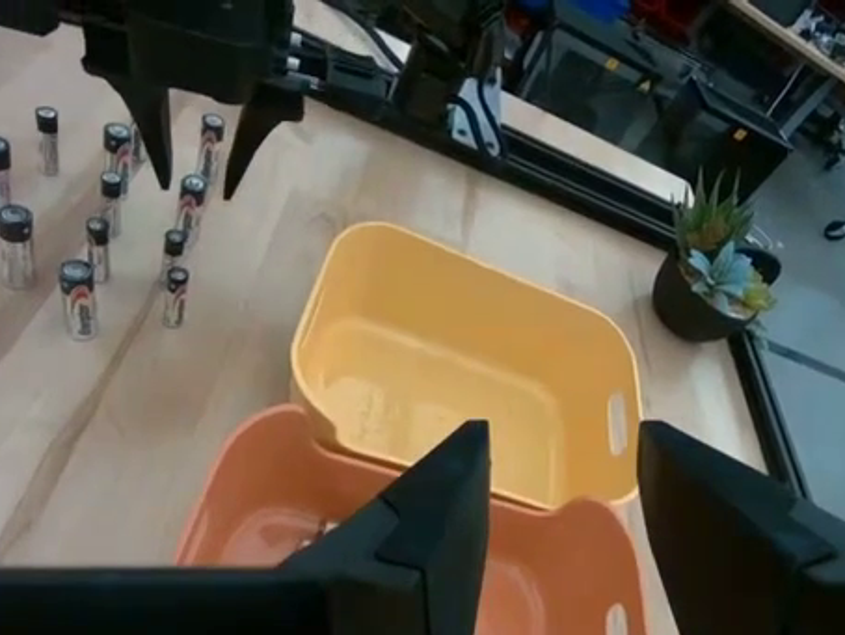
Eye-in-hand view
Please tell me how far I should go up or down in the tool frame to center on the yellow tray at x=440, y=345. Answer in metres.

0.094 down

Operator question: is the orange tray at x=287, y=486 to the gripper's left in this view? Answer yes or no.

yes

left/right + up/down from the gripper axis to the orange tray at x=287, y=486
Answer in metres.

0.115 to the left, 0.110 down

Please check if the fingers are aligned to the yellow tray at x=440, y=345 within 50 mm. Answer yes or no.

no

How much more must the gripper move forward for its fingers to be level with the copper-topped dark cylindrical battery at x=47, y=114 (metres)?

0.258

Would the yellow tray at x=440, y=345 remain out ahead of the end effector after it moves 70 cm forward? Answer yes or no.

no

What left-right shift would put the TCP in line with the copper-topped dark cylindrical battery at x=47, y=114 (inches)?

10.5 to the left

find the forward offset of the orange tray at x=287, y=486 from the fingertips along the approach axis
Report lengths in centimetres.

14.6

